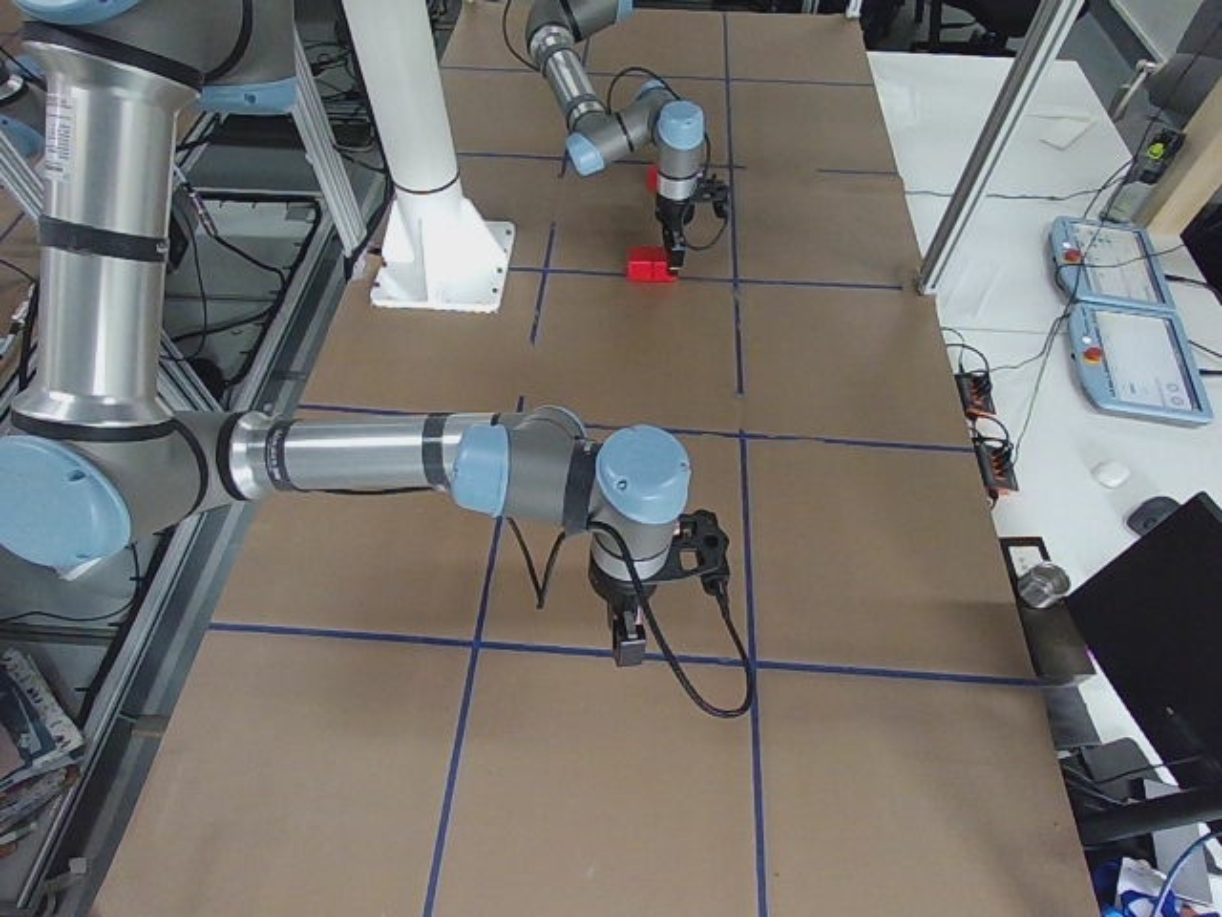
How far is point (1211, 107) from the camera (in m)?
1.52
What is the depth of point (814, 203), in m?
1.62
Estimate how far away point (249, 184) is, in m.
3.05
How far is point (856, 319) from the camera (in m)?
1.40
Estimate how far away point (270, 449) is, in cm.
71.4
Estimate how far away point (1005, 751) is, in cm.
93.7
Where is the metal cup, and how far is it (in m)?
(1041, 587), 1.085 m
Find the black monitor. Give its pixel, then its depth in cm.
(1152, 618), 85.5 cm
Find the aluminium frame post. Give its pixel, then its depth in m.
(1049, 29), 1.019 m
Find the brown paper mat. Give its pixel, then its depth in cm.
(447, 719), 96.5 cm
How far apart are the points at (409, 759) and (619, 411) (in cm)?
64.8
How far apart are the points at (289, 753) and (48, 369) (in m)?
0.59
